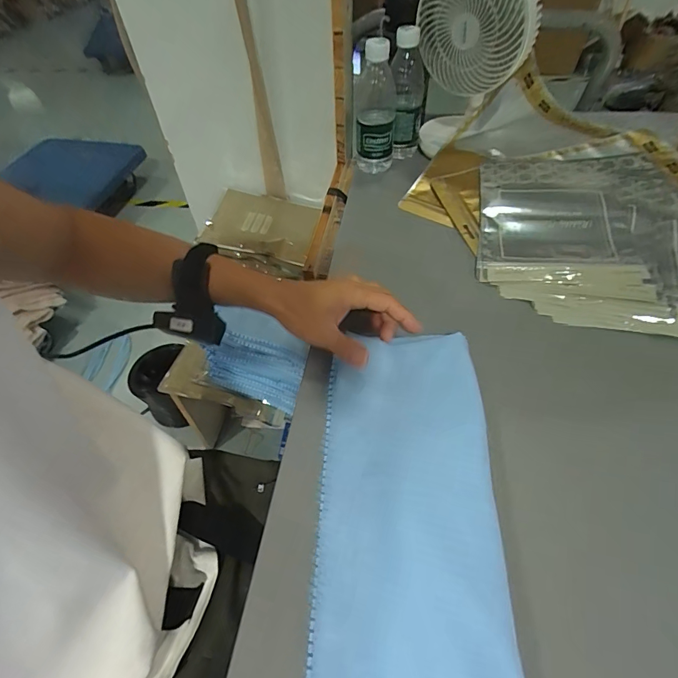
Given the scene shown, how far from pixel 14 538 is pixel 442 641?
0.852 feet

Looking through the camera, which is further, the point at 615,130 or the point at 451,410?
the point at 615,130

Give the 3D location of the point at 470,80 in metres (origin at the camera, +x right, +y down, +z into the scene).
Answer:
(0.187, -0.367, 0.575)

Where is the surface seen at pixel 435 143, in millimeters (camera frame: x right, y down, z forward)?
(161, -325, 673)

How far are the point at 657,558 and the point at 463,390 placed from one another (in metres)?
0.203

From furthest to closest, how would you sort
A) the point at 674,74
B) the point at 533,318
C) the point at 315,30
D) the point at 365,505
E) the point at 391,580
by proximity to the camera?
the point at 674,74
the point at 315,30
the point at 533,318
the point at 365,505
the point at 391,580

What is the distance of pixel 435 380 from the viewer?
1.256ft

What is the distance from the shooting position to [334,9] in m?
0.506

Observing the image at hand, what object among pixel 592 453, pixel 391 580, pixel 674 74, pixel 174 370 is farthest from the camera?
pixel 674 74

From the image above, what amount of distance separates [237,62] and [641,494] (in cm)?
74.2

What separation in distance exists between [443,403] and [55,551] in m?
0.299

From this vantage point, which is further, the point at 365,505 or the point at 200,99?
the point at 200,99

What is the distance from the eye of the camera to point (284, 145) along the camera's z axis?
2.415ft

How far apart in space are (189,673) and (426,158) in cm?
72.5

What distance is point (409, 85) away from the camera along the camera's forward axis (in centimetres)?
60.9

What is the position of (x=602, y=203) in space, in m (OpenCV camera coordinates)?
(0.355, -0.183, 0.548)

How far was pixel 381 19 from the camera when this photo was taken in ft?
1.964

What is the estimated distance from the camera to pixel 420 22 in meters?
0.550

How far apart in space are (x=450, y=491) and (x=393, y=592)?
8.3 centimetres

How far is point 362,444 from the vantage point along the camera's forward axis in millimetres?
363

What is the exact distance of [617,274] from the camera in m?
0.463

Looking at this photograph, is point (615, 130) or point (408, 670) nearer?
point (408, 670)

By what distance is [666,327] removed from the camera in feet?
1.427
